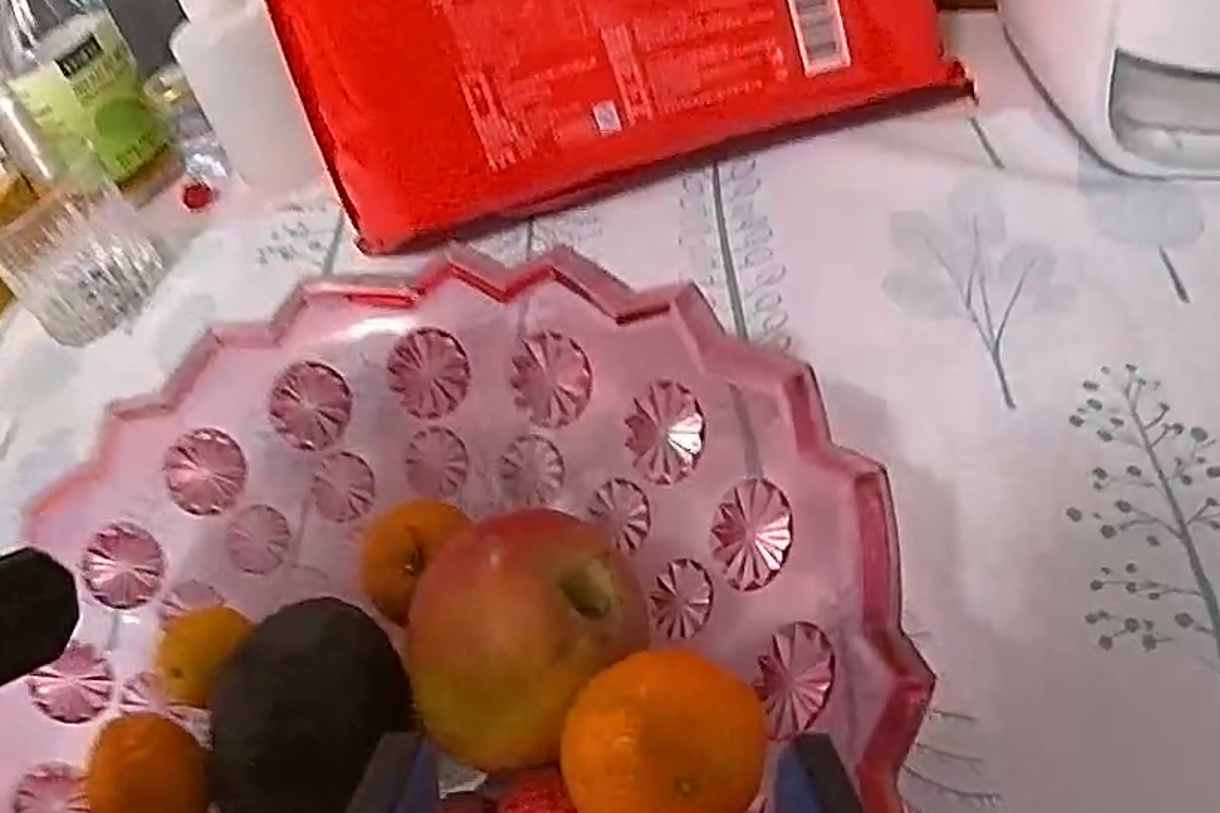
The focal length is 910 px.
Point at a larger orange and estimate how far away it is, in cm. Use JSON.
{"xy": [662, 746], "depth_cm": 18.6}
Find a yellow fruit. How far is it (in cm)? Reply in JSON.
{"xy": [199, 639], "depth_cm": 25.0}
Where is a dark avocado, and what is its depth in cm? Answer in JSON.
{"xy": [315, 686], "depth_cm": 22.6}
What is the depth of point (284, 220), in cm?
44.0
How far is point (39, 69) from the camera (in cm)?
39.6
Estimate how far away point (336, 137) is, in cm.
34.8
